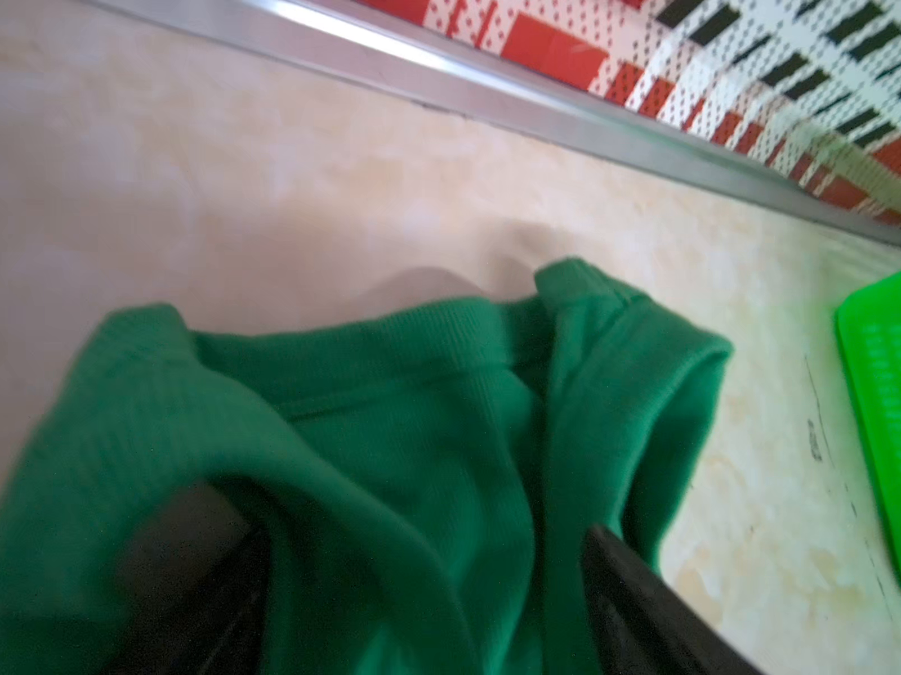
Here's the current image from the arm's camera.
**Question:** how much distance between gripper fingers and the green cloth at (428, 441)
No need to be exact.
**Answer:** 0.03 meters

